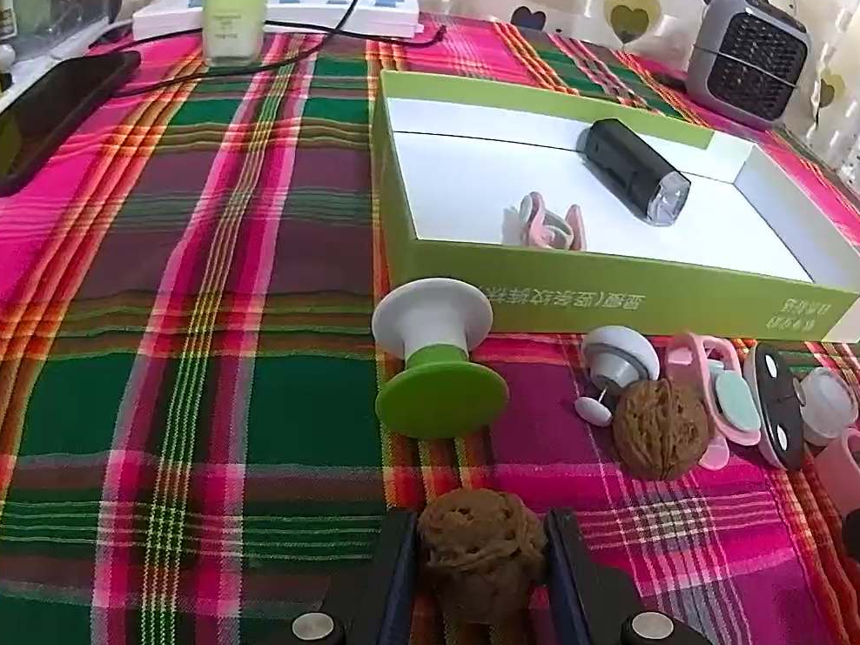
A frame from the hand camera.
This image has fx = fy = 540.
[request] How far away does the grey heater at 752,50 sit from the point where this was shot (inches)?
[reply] About 15.2 in
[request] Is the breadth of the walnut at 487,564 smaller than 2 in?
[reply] Yes
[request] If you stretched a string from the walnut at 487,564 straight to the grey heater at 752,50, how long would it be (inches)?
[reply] About 20.7 in
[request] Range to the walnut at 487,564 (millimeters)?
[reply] About 103 mm
